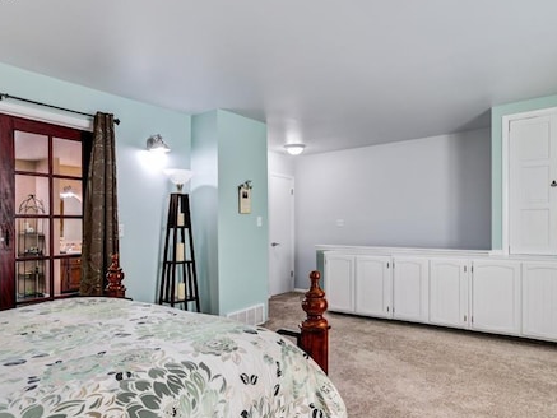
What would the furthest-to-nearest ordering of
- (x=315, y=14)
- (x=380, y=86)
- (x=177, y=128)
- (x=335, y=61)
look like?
(x=177, y=128) → (x=380, y=86) → (x=335, y=61) → (x=315, y=14)

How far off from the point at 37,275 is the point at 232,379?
2.54 metres

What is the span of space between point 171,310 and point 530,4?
264cm

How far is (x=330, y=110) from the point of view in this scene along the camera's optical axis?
13.7 feet

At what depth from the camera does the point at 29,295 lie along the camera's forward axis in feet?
9.92

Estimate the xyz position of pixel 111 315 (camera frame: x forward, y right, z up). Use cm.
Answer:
(189, -85, -54)

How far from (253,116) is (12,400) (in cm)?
376

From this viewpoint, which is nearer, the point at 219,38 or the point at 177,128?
the point at 219,38

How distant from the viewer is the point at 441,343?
155 inches

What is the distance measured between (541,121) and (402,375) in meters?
2.86

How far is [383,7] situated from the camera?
88.3 inches

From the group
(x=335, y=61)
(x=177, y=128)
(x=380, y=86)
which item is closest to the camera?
(x=335, y=61)

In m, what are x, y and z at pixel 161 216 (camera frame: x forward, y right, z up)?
(3.96, -1.23, -0.07)

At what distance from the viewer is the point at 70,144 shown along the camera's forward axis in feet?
11.1

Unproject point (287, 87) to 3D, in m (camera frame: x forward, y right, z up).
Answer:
(3.45, 0.07, 1.08)

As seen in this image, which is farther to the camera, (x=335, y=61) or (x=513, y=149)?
(x=513, y=149)

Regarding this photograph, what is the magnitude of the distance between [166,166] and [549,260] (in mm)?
3968

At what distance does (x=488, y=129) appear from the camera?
200 inches

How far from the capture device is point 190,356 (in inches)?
51.9

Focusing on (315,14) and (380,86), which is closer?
(315,14)

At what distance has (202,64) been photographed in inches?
115

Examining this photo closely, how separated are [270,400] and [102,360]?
63cm

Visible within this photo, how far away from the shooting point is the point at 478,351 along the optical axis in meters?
3.69
